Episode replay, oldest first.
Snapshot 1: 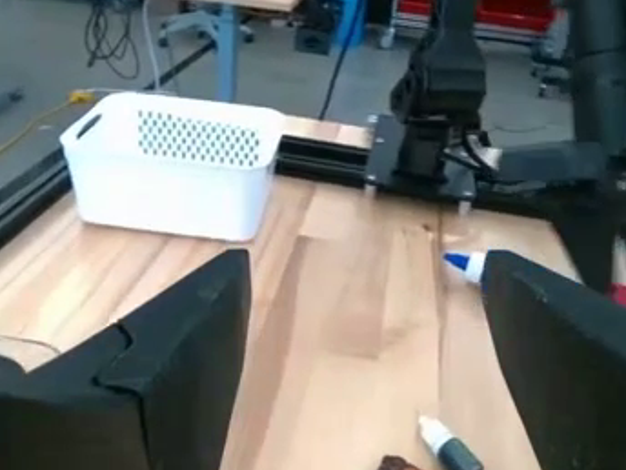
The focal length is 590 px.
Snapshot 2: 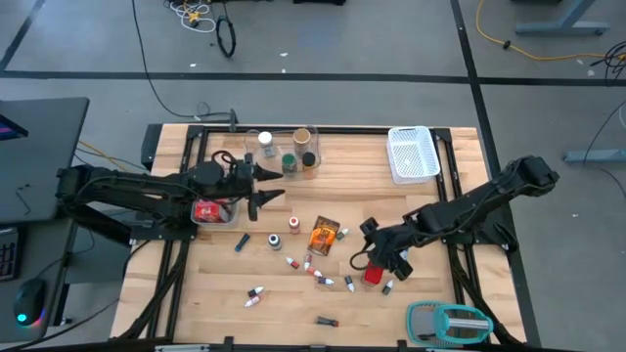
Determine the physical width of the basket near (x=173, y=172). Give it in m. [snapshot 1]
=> 0.187m.
